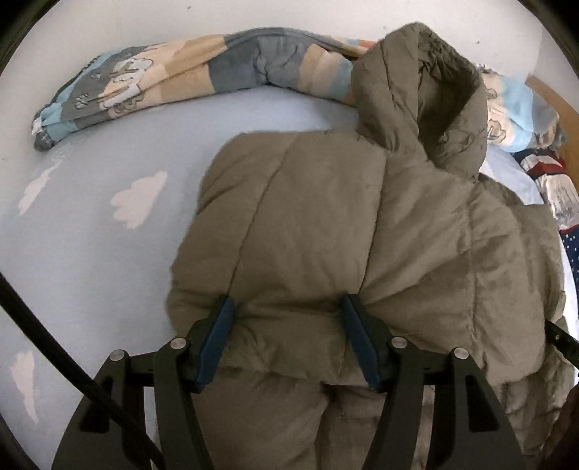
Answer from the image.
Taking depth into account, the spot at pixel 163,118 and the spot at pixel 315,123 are 0.279 metres apart.
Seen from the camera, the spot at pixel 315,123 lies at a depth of 0.313 metres.
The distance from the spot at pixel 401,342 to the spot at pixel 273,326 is 0.064 metres.
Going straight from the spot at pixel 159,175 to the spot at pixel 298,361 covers 0.251 metres.
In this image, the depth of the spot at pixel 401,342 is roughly 0.070 metres.
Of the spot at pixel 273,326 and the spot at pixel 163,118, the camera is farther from the spot at pixel 163,118.
